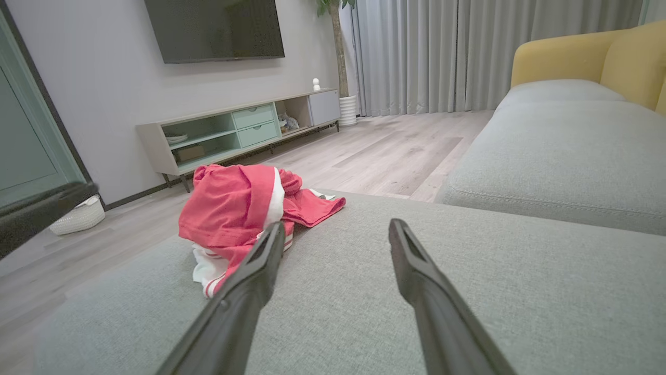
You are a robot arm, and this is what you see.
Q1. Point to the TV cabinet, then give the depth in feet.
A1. (234,130), 6.7ft

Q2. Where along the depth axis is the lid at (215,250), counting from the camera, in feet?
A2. Not in this picture.

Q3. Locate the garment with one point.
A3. (234,208)

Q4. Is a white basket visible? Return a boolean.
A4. True

